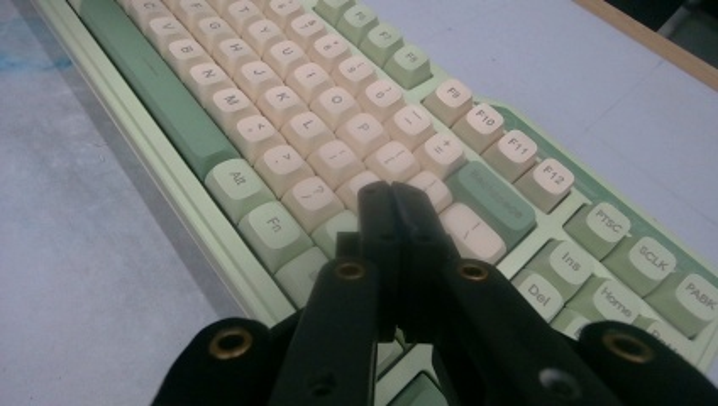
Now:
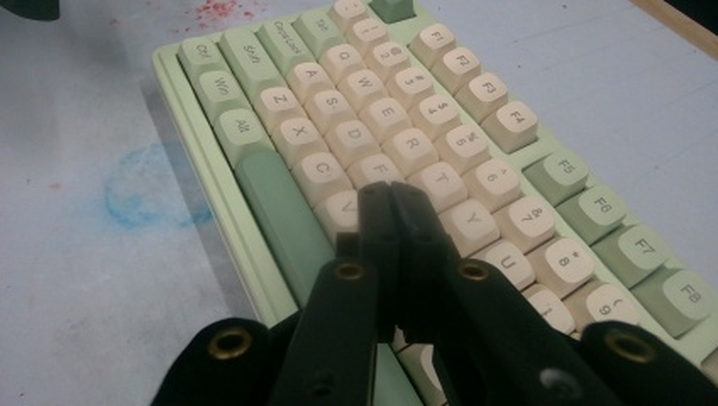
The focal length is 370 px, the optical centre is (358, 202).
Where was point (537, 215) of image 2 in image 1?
[311, 24]
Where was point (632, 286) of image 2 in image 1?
[380, 63]
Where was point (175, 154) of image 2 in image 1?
[35, 25]
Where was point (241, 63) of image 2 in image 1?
out of view
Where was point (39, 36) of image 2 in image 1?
out of view
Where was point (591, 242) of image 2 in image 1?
[356, 43]
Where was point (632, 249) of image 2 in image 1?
[376, 37]
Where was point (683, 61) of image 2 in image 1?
out of view
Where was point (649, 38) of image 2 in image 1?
out of view
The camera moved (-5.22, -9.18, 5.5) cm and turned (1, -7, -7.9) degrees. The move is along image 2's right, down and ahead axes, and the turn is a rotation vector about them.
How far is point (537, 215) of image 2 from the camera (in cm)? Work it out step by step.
Same point in image 1: (311, 24)
Lens distortion: small
Corrected for the turn = (311, 24) rotated by (-1, 7, 7.9) degrees = (381, 31)
Parallax in y = 31 − 215 = -184 px
Pixels from centre = 31 − 202 = -171 px
Depth = (focal length × move down − pixels from centre × move ahead) ÷ parallax = (370 × (-9.18) − (-171) × 5.5) ÷ (-184) = (-3396.6 − (-940.5)) ÷ (-184) = -2456.1 ÷ (-184) = 13.3 cm
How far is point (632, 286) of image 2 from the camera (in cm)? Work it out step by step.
Same point in image 1: (380, 63)
Lens distortion: small
Corrected for the turn = (380, 63) rotated by (-1, 7, 7.9) degrees = (444, 75)
Parallax in y = 75 − 286 = -211 px
Pixels from centre = 75 − 202 = -127 px
Depth = (focal length × move down − pixels from centre × move ahead) ÷ parallax = (370 × (-9.18) − (-127) × 5.5) ÷ (-211) = (-3396.6 − (-698.5)) ÷ (-211) = -2698.1 ÷ (-211) = 12.8 cm
